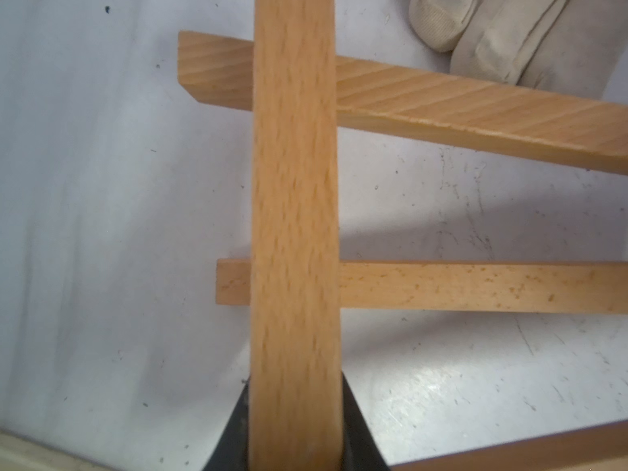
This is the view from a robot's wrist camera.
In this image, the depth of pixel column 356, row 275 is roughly 0.111 m.
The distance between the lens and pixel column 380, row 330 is 0.144 m.
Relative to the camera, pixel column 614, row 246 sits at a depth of 0.157 m.
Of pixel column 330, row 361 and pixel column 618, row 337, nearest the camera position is pixel column 330, row 361.
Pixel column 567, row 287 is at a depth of 0.122 m.
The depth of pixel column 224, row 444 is 0.062 m.
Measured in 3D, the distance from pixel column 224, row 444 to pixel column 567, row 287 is 0.145 m.
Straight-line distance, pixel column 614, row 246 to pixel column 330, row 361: 0.184 m.
